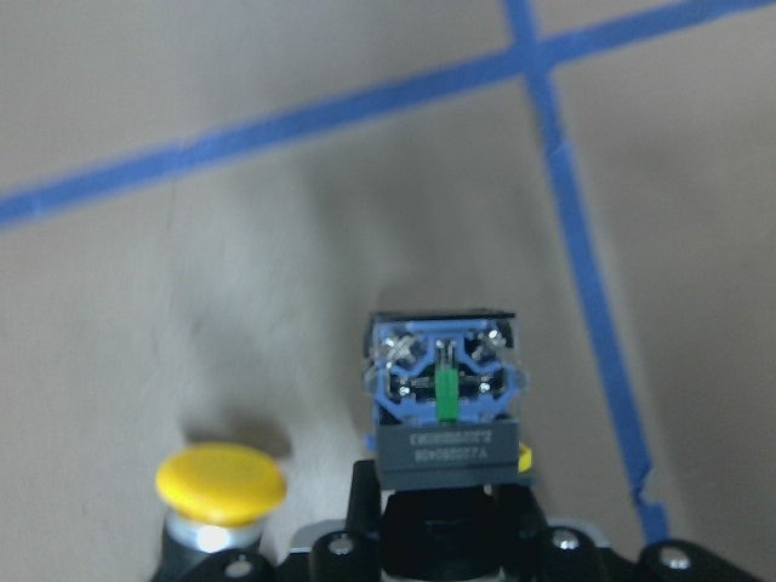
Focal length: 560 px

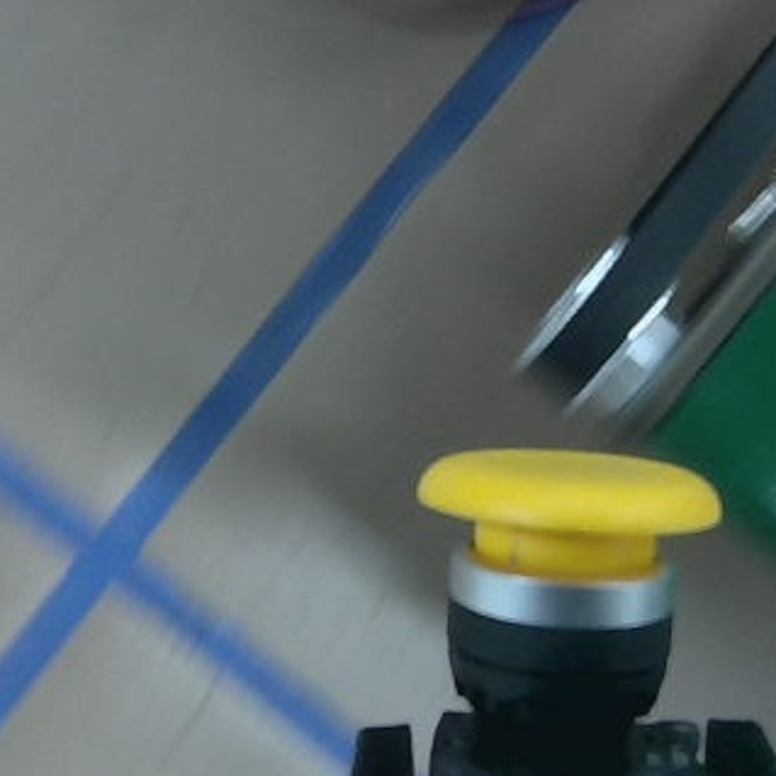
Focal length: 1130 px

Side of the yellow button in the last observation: right.
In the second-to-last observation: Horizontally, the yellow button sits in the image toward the left.
